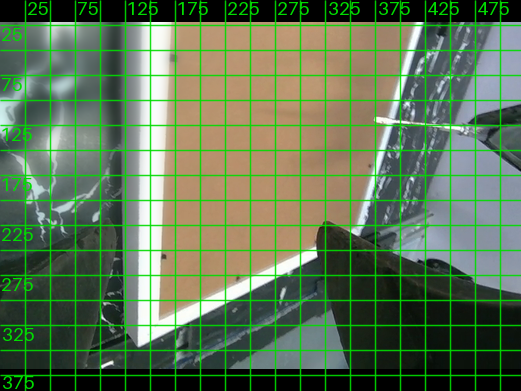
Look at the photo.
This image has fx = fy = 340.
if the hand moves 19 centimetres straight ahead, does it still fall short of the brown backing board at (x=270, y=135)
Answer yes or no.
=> No.
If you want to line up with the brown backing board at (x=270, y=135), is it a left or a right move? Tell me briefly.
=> right
